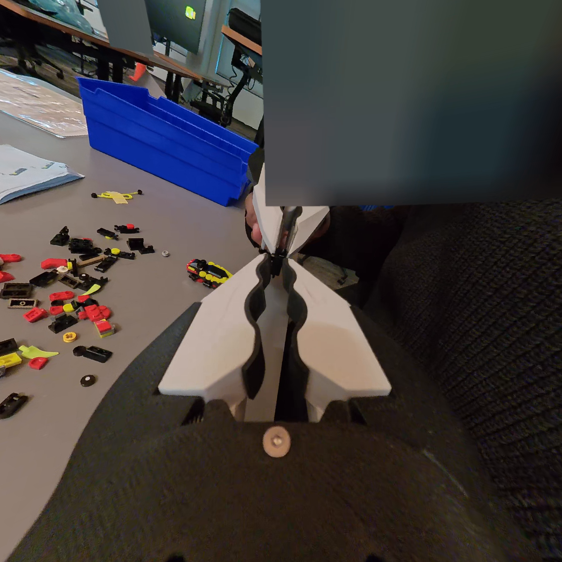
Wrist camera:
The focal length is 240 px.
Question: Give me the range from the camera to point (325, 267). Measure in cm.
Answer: Somewhere near 200.7 centimeters.

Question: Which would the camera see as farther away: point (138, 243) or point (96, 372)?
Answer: Point (138, 243) is farther.

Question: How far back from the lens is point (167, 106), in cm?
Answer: Around 54.8 centimeters.

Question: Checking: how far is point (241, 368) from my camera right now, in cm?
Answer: Roughly 6.9 centimeters from the viewpoint.

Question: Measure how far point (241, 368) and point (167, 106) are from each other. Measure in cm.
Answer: Somewhere around 69.2 centimeters.

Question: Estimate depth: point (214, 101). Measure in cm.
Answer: Looks like 329.6 centimeters.

